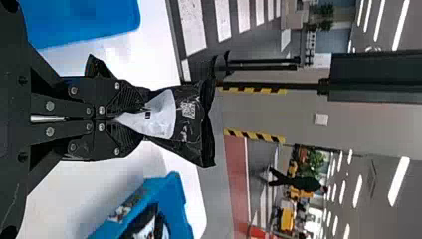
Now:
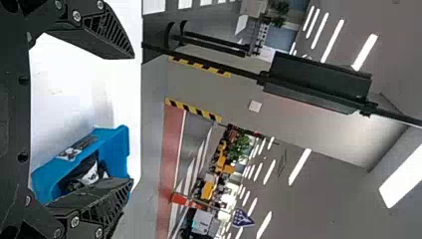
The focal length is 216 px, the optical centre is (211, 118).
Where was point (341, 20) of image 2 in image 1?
[406, 1]
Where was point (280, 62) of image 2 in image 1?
[340, 63]
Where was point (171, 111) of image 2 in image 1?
[231, 141]
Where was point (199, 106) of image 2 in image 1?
[258, 130]
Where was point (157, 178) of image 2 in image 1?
[229, 212]
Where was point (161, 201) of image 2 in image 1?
[238, 236]
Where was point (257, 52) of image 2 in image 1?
[309, 61]
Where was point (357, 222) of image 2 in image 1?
out of view
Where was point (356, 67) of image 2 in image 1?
out of view
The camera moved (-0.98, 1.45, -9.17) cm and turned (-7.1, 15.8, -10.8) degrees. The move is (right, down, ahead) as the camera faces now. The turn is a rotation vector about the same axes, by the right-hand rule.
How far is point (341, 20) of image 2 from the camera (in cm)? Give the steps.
In image 1: (406, 1)
Lens distortion: small
Corrected for the turn = (406, 1) rotated by (7.1, -15.8, 10.8) degrees = (342, 20)
Disparity in x = 342 - 341 = 1 px, too small to triangulate
Depth by eye ≈ 548.3 cm
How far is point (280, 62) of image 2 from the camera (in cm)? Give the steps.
In image 1: (340, 63)
Lens distortion: small
Corrected for the turn = (340, 63) rotated by (7.1, -15.8, 10.8) degrees = (281, 60)
Disparity in y = 60 - 62 = -2 px, too small to triangulate
Depth by eye ≈ 162.4 cm
